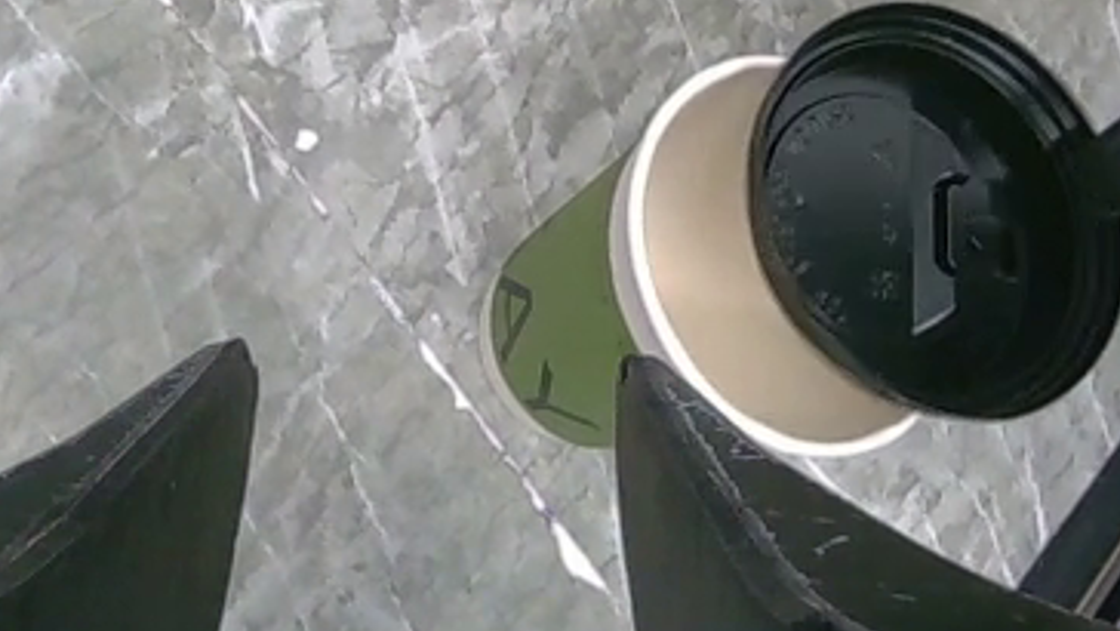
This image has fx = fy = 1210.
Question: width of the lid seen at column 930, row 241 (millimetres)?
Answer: I'd estimate 88mm.

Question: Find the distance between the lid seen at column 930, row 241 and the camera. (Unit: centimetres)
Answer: Estimated at 26.5cm.

